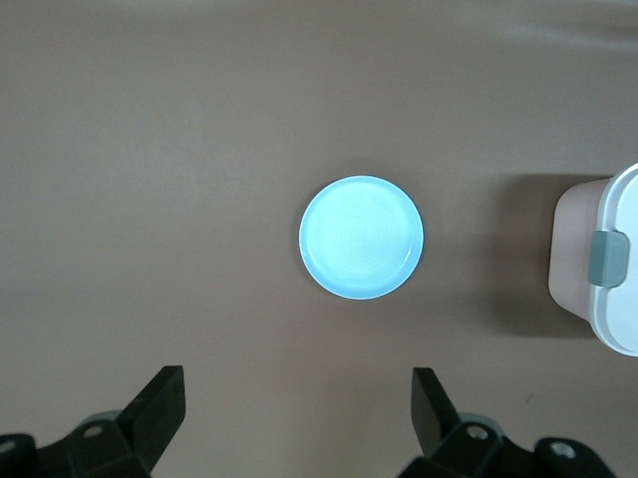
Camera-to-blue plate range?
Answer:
approx. 59.4 centimeters
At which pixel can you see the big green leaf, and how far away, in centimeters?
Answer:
I can't spot any big green leaf.
